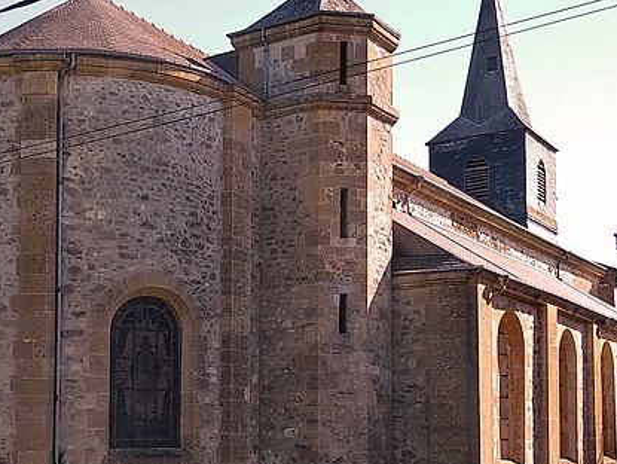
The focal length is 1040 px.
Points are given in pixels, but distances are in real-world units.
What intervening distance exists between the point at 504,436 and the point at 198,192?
29.1 feet

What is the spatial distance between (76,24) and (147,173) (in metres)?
3.37

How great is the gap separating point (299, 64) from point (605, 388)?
14510 mm

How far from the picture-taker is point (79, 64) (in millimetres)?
18078

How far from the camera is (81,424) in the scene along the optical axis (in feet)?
55.1

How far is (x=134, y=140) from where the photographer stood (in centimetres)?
1828

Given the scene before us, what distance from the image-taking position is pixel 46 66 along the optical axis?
1790 cm

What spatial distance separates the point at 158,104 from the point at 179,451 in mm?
6177

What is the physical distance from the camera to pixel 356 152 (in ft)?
68.2

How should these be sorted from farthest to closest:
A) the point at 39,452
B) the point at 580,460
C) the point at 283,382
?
1. the point at 580,460
2. the point at 283,382
3. the point at 39,452

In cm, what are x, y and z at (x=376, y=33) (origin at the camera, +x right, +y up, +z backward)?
(137, 402, -2145)

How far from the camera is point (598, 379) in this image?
91.7 feet

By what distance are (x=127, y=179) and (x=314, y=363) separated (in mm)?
5038

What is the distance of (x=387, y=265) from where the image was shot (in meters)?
21.2

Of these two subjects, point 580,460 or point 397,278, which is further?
point 580,460

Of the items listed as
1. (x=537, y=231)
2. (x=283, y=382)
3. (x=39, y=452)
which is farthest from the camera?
(x=537, y=231)

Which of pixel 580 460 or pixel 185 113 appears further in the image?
pixel 580 460

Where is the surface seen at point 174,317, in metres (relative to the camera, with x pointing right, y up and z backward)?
(-2.39, -1.53, -18.45)

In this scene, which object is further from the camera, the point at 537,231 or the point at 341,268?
the point at 537,231

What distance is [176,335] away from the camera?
1842cm

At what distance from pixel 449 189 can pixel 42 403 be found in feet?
46.7

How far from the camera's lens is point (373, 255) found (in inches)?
815

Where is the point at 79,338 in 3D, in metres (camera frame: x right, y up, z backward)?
(-3.81, -1.76, -17.05)
